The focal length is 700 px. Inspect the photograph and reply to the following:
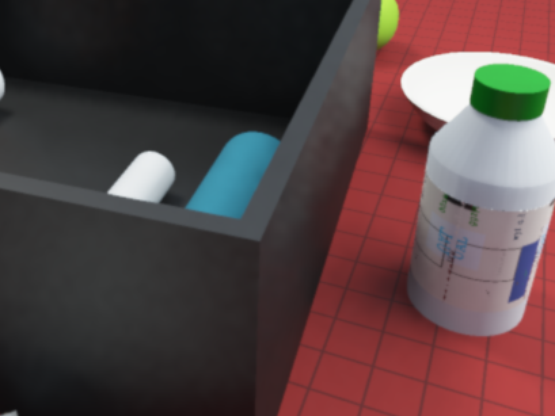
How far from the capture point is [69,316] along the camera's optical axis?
9.67 inches

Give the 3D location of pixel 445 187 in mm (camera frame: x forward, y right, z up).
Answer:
(315, 73, 9)

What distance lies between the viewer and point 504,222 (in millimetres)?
310

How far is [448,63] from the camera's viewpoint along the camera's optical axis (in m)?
0.55

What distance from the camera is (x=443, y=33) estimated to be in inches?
26.38

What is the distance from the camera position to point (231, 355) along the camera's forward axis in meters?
0.23

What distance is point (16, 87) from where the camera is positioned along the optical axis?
0.54 meters

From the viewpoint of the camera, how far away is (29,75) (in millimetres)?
551

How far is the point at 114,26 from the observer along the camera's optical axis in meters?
0.51

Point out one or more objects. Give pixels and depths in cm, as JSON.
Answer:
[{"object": "bottle", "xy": [486, 205], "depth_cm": 30.7}]

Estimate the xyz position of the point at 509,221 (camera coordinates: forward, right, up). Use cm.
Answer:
(31.0, 9.7, -0.5)
